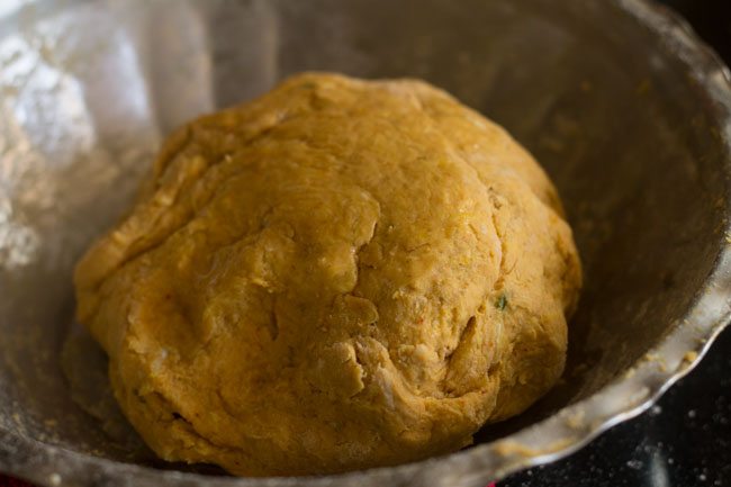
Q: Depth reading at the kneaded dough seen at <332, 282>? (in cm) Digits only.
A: 37.5
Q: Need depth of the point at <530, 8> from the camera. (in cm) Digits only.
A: 50.3
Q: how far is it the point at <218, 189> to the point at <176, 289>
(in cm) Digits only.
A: 3.5
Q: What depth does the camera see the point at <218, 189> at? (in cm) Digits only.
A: 41.2
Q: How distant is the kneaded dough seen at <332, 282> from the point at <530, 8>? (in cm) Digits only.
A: 17.9
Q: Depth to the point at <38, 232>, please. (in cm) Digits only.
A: 48.6
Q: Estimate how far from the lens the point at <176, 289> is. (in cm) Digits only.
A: 40.1
